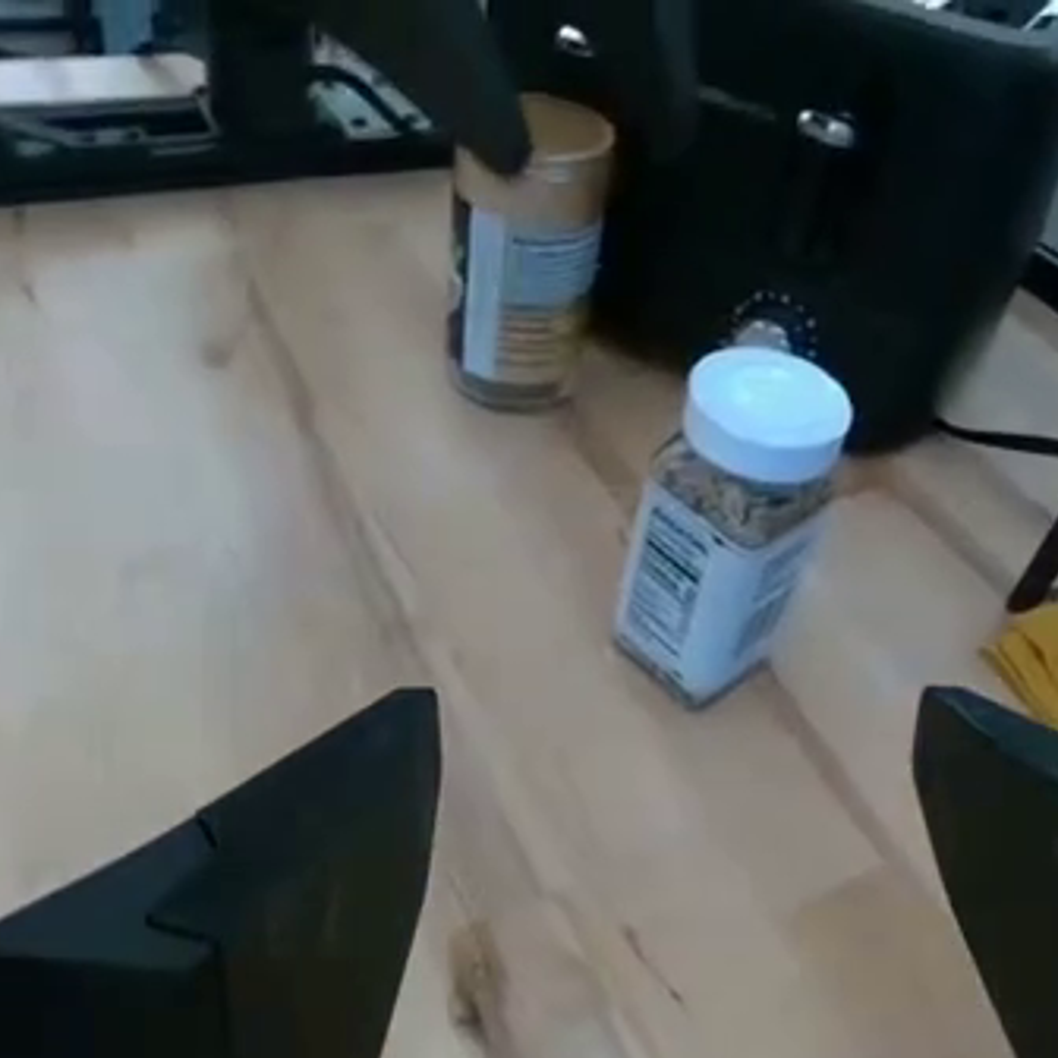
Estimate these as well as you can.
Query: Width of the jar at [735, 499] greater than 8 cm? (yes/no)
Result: no
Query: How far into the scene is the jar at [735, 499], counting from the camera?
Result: 27.3 cm
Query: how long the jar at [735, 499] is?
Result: 11.1 cm
